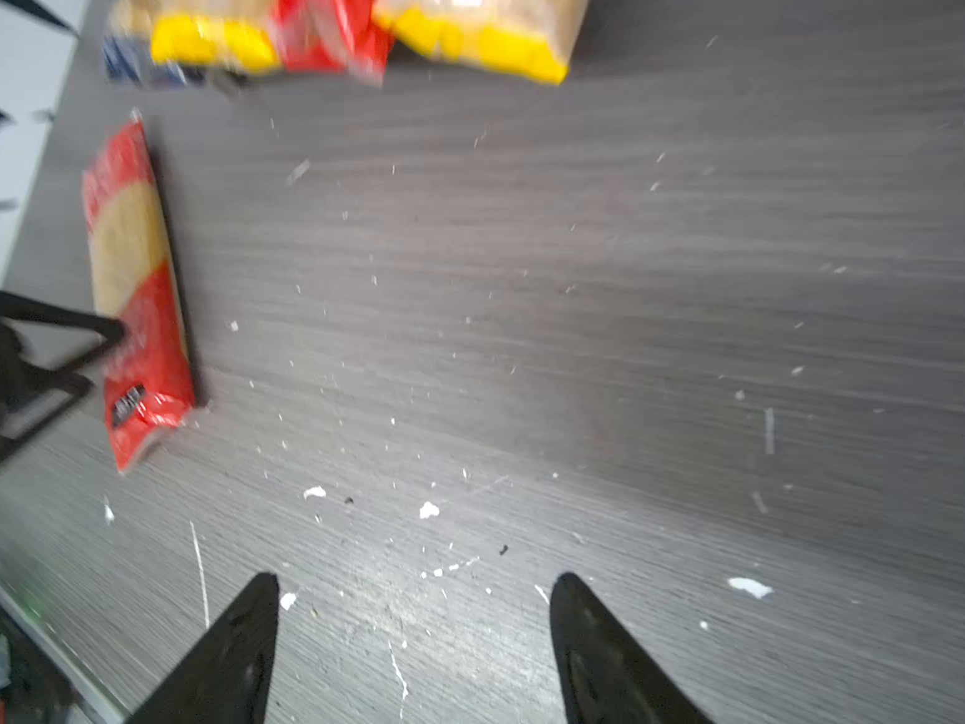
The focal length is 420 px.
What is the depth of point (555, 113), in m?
0.228
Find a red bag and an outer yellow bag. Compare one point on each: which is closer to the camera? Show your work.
Red bag: pixel (146, 384), depth ≈ 29.0 cm
Outer yellow bag: pixel (500, 23), depth ≈ 15.2 cm
Compare the depths: 15.2 < 29.0
Answer: outer yellow bag
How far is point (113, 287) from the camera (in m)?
0.332
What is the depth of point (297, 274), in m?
0.289
